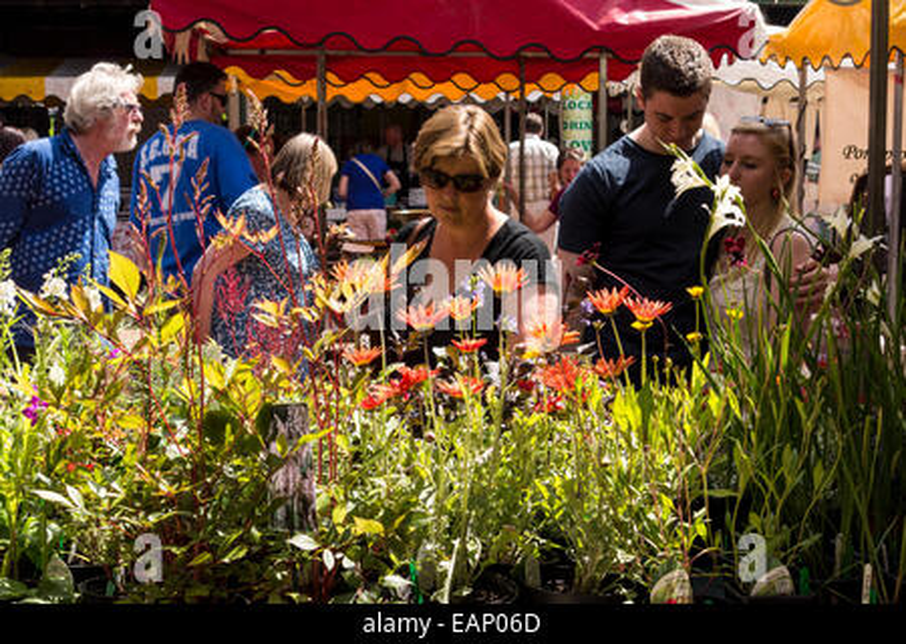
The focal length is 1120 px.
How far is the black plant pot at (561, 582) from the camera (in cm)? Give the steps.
Edge pixels: (523, 590), (621, 597)
Real size ≈ 11.1 cm
Size in the image = √((621 − 523)² + (597 − 590)²) = 98 px
Distance = focal length × real size ÷ size in the image = 1120 × 11.1 ÷ 98 = 126.9 cm
